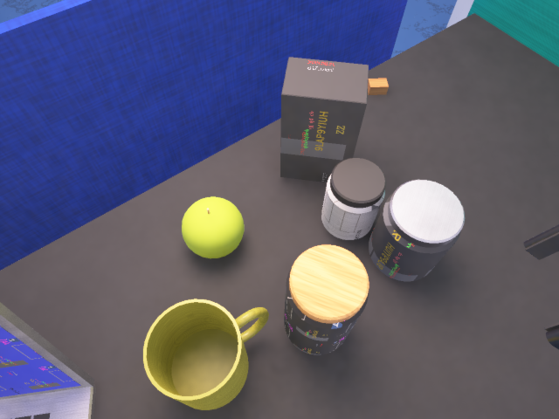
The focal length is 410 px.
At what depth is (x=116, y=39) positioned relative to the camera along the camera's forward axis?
22.78 inches

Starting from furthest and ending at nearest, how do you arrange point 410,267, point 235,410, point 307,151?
point 307,151
point 410,267
point 235,410

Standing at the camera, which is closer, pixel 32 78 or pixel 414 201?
pixel 414 201

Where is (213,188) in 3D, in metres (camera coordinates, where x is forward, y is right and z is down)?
(0.583, -0.095, -0.029)

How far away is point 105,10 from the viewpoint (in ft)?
1.771

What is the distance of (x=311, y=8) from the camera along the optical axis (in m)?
0.766

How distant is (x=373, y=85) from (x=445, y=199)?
0.296 meters

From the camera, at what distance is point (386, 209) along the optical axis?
0.459 meters

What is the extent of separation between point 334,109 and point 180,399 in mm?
334

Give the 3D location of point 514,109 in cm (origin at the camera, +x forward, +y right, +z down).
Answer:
(66.5, 38.4, -16.4)

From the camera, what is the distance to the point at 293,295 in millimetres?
359

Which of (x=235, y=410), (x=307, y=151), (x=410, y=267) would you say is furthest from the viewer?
(x=307, y=151)

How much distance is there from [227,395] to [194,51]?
0.531 metres

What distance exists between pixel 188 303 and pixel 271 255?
0.534ft

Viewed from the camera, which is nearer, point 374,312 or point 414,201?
point 414,201

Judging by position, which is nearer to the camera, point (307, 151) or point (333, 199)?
point (333, 199)

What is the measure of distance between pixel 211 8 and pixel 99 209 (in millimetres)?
441

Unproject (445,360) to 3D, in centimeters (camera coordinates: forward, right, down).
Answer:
(46.6, 19.1, 17.3)

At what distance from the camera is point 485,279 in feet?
1.693

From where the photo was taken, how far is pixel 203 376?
452 mm

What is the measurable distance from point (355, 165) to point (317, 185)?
0.360ft

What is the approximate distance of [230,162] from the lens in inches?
23.89

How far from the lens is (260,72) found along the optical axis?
0.809 metres
